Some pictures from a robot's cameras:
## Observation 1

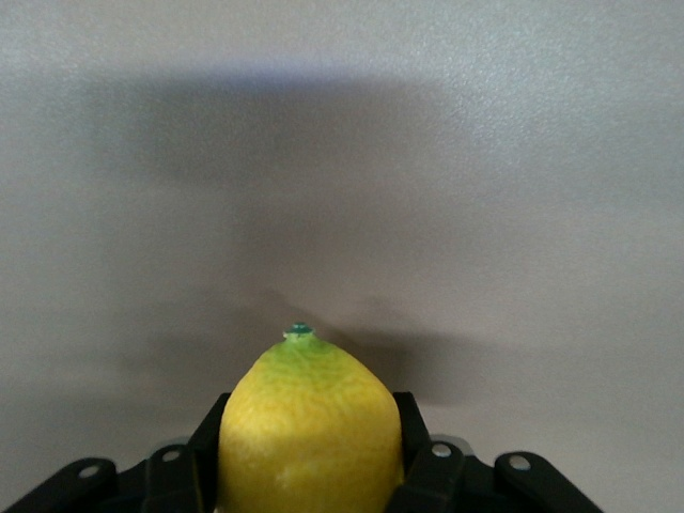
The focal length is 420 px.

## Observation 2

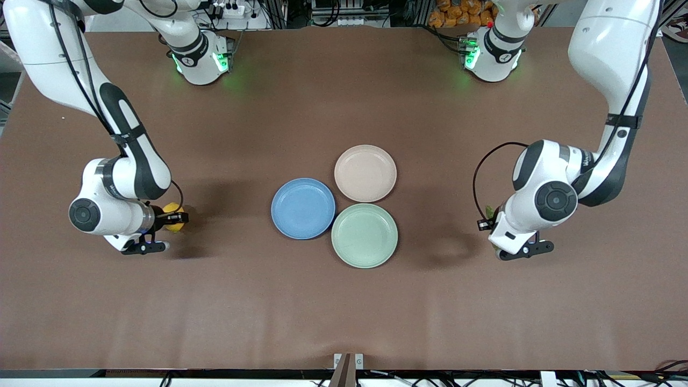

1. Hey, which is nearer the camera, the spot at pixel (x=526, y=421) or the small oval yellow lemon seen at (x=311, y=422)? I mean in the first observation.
the small oval yellow lemon seen at (x=311, y=422)
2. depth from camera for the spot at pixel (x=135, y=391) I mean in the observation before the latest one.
167mm
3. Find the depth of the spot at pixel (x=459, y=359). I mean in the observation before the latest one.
152mm
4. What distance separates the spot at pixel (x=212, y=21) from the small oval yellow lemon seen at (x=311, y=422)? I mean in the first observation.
116mm
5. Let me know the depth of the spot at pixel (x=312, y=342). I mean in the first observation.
126mm
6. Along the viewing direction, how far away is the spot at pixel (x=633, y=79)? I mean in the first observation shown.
117mm
